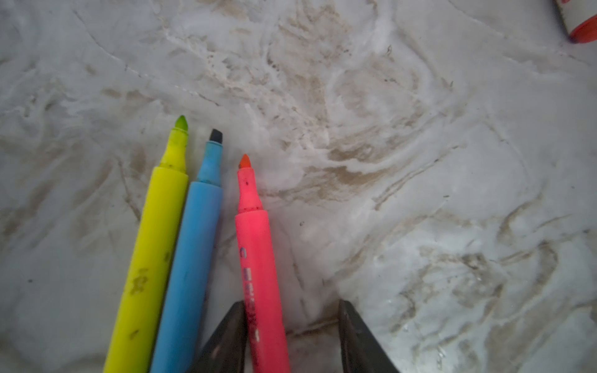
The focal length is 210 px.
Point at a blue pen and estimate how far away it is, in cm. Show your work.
Pixel: (196, 246)
Opposite edges: (175, 249), (211, 257)
Span in the image = sqrt((211 - 175)^2 + (257 - 249)^2) = 37 px
Physical span ≈ 1.5 cm
Distance from the camera = focal length * physical span / span in the image = 210 * 1.5 / 37 = 8.5 cm
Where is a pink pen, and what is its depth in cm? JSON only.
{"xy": [258, 252], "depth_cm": 8.9}
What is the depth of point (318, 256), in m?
0.102
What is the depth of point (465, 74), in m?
0.115
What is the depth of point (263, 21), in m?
0.119
